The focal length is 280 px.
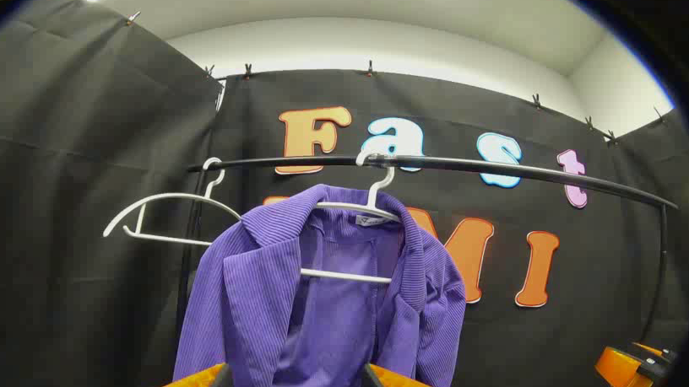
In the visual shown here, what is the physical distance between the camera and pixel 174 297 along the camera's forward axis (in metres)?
0.759

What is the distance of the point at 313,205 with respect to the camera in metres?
0.314

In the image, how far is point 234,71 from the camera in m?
1.221

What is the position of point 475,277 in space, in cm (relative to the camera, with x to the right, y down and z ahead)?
(43.6, 28.3, 76.2)

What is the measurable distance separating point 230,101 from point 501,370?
1654 mm

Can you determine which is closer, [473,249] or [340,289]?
[340,289]

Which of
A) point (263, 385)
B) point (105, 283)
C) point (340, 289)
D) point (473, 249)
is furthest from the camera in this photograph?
point (473, 249)

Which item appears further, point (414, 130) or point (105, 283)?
point (414, 130)

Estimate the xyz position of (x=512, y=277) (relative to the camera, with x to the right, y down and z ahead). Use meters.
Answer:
(0.584, 0.282, 0.746)

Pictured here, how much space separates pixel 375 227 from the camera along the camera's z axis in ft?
1.220

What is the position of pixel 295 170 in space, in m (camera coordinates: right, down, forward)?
(-0.168, -0.092, 0.922)

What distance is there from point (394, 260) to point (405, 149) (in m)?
0.632

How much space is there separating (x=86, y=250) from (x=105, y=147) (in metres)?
0.350

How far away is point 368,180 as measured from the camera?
88.7 cm

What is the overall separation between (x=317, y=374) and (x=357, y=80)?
3.704 ft

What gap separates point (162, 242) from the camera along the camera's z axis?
754 mm

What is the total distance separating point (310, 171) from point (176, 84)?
2.254 ft

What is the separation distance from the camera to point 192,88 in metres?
0.943

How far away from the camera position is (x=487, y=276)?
766 millimetres

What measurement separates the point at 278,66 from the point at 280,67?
0.084 ft

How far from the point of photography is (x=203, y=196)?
0.461 meters

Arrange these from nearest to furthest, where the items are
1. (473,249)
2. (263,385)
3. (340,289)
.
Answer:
(263,385)
(340,289)
(473,249)
